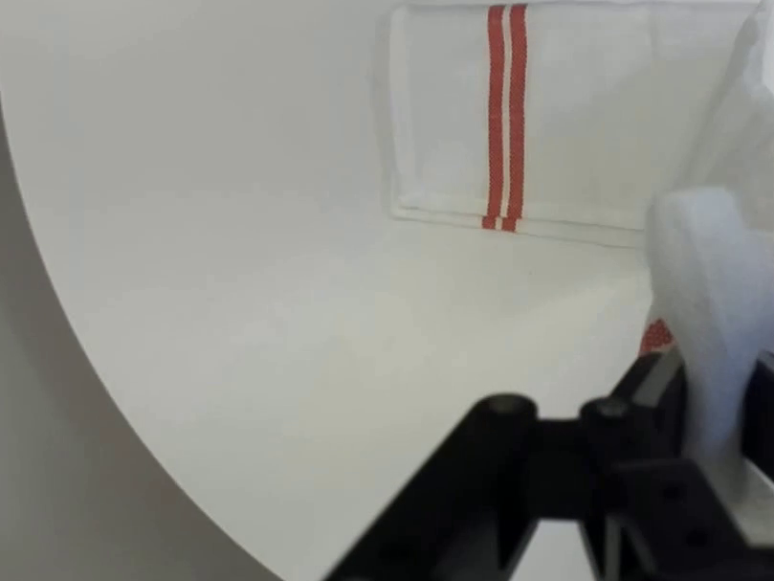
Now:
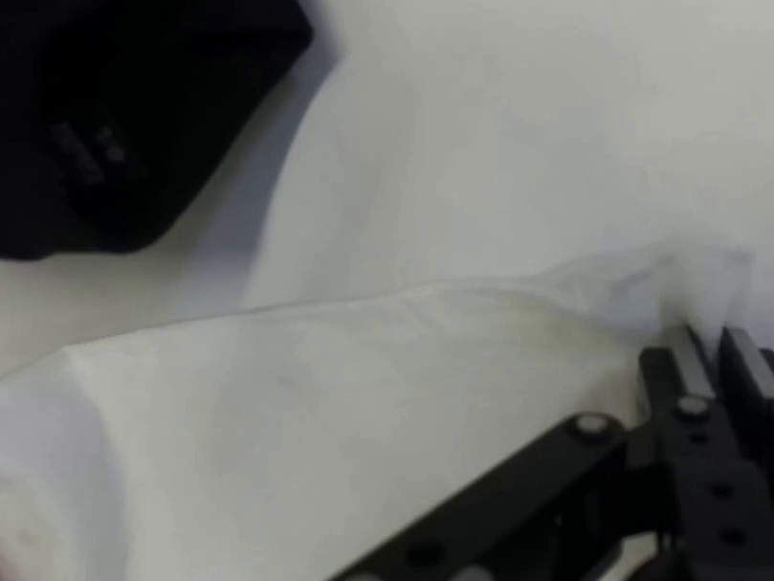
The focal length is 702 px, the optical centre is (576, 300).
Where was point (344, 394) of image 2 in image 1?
[647, 48]
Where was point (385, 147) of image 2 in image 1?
out of view
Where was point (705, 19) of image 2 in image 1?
out of view
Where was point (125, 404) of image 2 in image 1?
[532, 14]
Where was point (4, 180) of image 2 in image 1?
out of view
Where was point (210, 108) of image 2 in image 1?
out of view
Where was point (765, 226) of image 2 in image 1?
out of view
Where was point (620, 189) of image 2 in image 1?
out of view
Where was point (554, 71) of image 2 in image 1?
out of view
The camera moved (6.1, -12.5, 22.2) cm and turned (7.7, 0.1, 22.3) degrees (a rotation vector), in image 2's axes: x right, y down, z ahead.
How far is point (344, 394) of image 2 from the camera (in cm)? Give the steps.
Same point in image 1: (647, 48)
Lens distortion: small
Corrected for the turn = (647, 48) rotated by (-7.7, -0.1, -22.3) degrees = (564, 141)
Shift in y = 141 - 394 = -253 px
Pixels from centre = 141 - 300 = -159 px
Depth = (focal length * move down - pixels from centre * move ahead) / shift = (702 * (-12.5) - (-159) * 22.2) / (-253) = (-8775 - (-3529.8)) / (-253) = -5245.2 / (-253) = 20.7 cm
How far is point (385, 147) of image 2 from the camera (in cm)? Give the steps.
Same point in image 1: out of view, so can't triangulate
Depth ~ 20.5 cm
